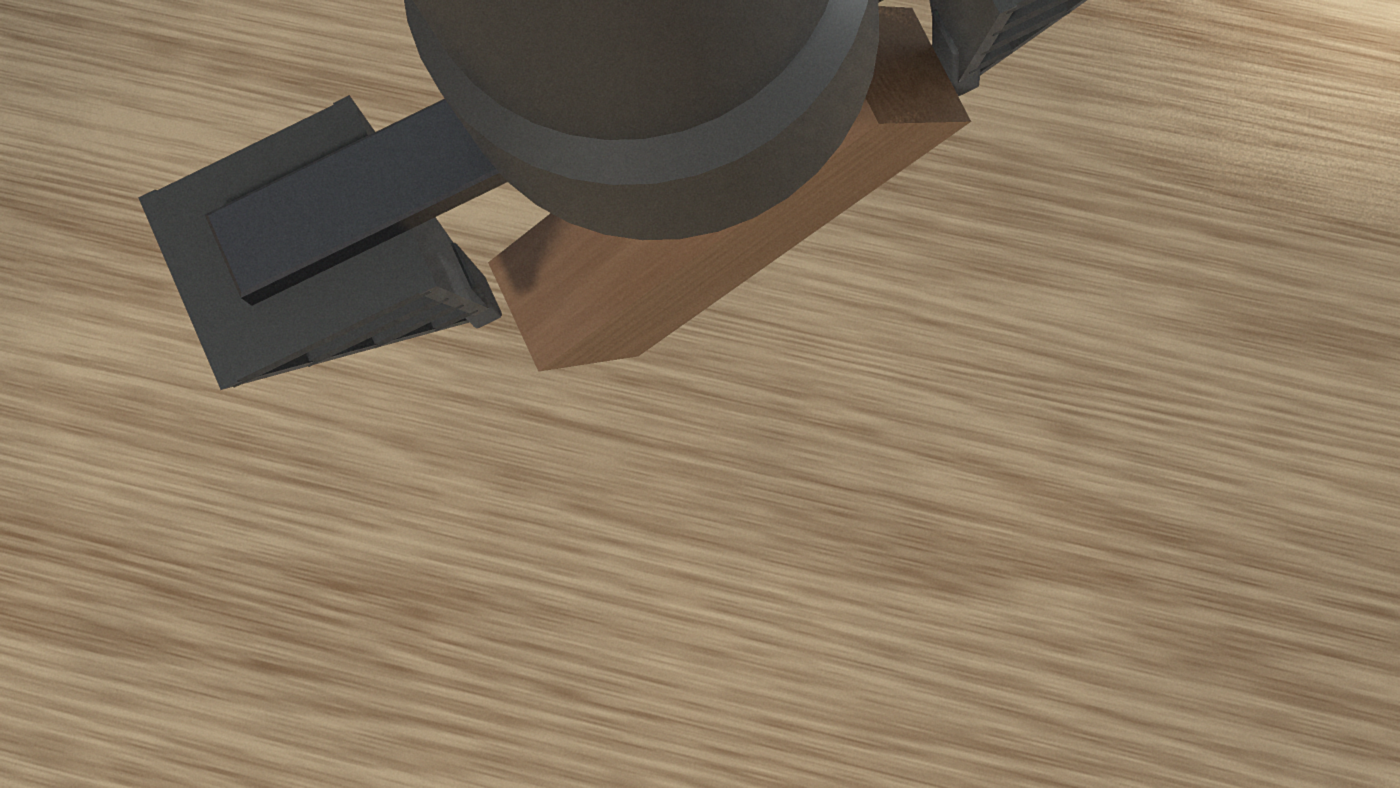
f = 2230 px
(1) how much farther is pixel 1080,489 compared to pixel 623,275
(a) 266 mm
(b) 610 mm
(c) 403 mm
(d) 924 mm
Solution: a
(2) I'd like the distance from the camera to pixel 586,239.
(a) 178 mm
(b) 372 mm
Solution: b
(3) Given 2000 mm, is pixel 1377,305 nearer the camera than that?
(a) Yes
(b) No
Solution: a
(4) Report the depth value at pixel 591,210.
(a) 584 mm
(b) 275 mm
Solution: b
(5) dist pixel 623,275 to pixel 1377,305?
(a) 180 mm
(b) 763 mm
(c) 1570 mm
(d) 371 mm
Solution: d
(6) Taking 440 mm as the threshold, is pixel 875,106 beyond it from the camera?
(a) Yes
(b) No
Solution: b
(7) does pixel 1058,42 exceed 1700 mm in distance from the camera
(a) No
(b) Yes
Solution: a
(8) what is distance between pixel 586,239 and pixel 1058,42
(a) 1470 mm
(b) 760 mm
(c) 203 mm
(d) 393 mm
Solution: d
